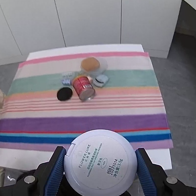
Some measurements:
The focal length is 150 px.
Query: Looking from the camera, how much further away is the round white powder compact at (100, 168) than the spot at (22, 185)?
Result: 0.035 m
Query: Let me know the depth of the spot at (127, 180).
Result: 0.095 m
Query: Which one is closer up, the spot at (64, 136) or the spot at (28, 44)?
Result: the spot at (64, 136)
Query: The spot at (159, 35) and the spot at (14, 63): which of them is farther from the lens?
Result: the spot at (14, 63)
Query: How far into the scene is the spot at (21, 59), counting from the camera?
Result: 1.369 m
